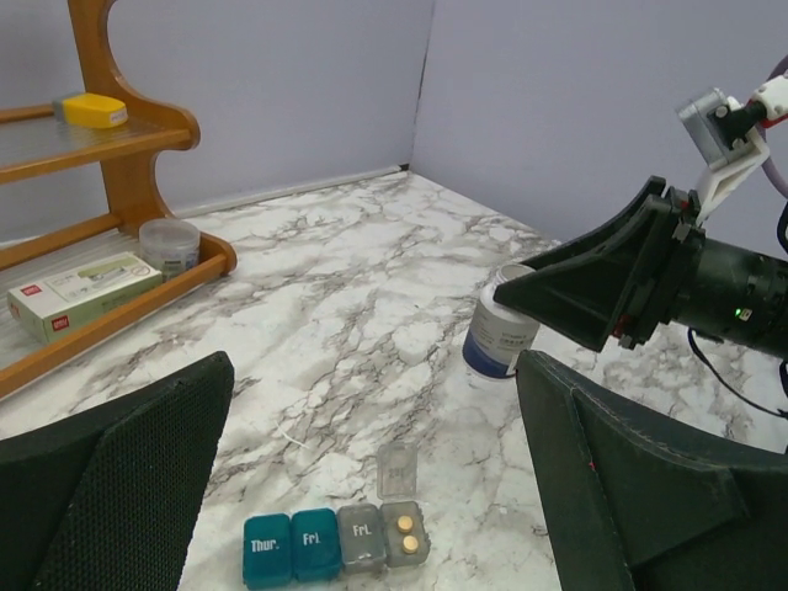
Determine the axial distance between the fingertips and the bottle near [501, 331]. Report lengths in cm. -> 12.5
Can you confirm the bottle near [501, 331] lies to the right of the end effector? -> Yes
